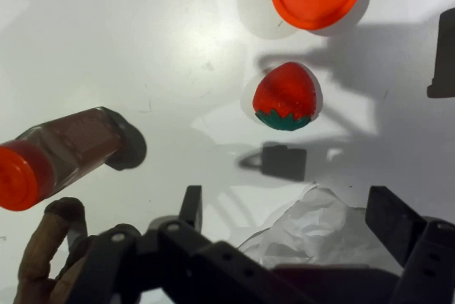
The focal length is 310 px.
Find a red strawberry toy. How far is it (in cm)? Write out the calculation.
Position in the image: (285, 96)
Edges: (255, 114), (313, 85)
Size in pixels = √((313 - 255)² + (114 - 85)²) = 65 px
Real size ≈ 4.6 cm
Distance from the camera = focal length × real size / size in pixels = 310 × 4.6 / 65 = 21.9 cm
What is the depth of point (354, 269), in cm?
9.6
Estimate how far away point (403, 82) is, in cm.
23.1
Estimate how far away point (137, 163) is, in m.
0.294
